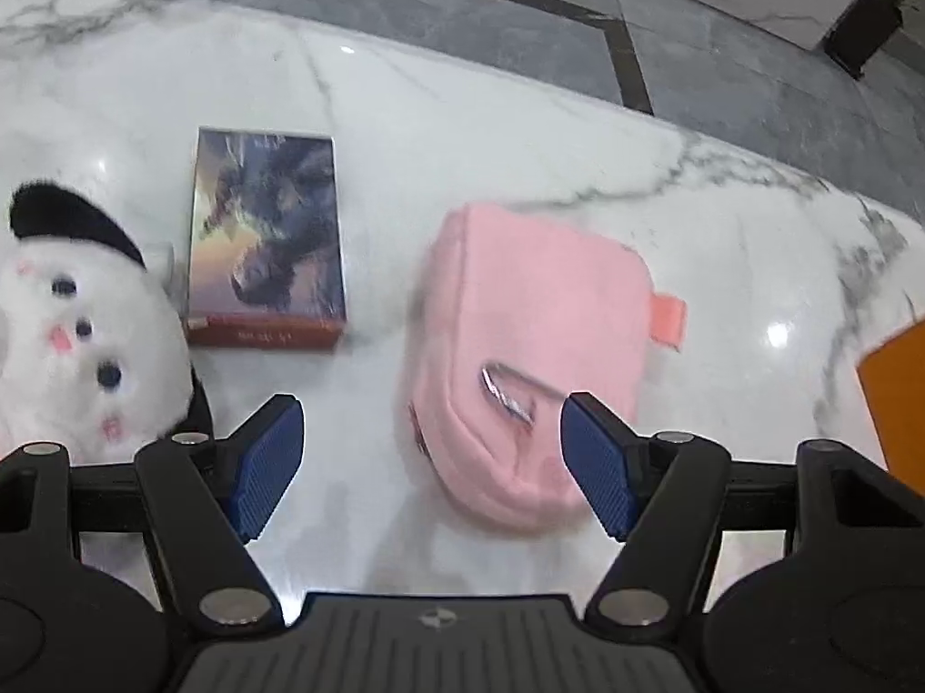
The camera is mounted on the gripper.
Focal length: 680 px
The picture box at (264, 236), compared to the pink pouch, appears on the left side in the image.
The answer for where the picture box at (264, 236) is vertically in the image relative to the pink pouch is up.
